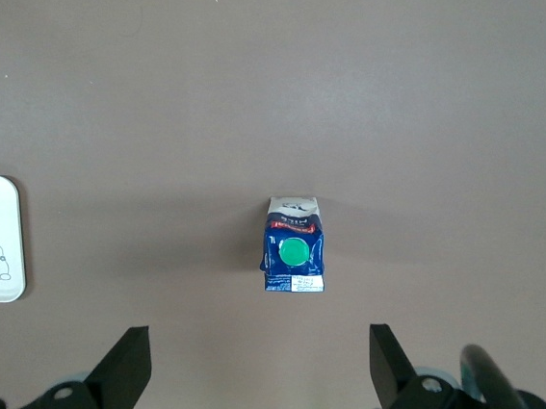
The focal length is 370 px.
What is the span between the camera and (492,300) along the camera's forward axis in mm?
637

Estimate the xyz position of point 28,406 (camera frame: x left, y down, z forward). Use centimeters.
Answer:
(6.8, 5.6, 10.6)

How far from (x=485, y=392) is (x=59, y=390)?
0.122m

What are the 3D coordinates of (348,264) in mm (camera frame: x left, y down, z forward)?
(-129, 102, 635)

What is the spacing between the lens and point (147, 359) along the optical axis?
155 millimetres

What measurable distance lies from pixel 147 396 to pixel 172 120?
50.0 cm

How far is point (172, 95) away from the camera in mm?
599

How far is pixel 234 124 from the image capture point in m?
0.603

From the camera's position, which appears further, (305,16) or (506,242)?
(506,242)

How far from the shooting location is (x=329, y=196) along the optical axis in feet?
2.024

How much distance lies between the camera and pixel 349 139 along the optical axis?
1.968ft

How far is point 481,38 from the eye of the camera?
1.854 ft

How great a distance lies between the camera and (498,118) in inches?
23.03

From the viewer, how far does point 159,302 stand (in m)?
0.659

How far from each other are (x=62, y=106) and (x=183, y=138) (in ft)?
0.668

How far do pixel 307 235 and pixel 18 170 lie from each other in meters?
0.512

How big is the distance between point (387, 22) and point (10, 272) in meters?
0.753

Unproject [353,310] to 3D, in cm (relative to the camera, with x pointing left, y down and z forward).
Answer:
(-14.1, 18.5, 64.9)

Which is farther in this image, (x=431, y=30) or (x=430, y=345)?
(x=430, y=345)

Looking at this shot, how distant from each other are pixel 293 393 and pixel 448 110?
0.560 m
